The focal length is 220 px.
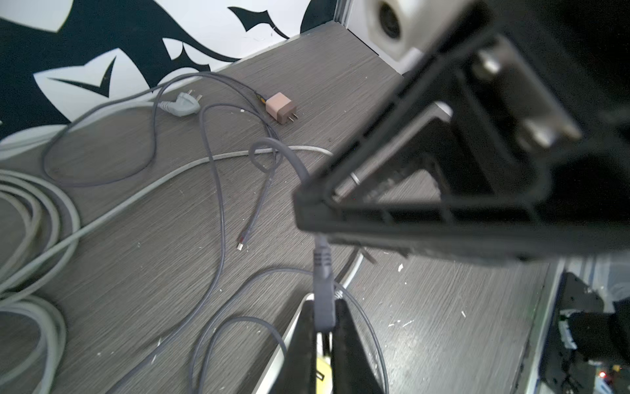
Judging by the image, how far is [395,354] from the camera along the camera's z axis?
30.1 centimetres

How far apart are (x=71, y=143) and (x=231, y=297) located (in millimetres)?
327

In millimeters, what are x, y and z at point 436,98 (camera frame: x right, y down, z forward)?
(39, -29, 75)

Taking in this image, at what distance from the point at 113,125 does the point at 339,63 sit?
0.47 metres

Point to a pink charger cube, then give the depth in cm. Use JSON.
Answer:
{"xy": [279, 107], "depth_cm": 41.4}

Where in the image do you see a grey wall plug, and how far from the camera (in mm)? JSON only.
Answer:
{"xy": [180, 104], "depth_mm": 372}

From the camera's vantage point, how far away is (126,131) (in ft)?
1.17

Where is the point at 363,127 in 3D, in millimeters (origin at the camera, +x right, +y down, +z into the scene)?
(16, -22, 84)

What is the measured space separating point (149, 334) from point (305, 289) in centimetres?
18.9

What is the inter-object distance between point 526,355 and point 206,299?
0.48 m

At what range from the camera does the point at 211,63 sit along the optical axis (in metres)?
0.47

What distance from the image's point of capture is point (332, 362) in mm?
67

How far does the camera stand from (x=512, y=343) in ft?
1.12

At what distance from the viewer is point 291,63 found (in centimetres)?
51.5

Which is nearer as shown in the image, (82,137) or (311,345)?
(311,345)

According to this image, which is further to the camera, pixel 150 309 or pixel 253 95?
pixel 253 95

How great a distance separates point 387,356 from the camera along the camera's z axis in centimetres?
29.8

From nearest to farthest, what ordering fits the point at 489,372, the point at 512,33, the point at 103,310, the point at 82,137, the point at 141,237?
the point at 512,33 < the point at 103,310 < the point at 141,237 < the point at 489,372 < the point at 82,137

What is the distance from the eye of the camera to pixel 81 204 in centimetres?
29.7

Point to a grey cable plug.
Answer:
(322, 270)
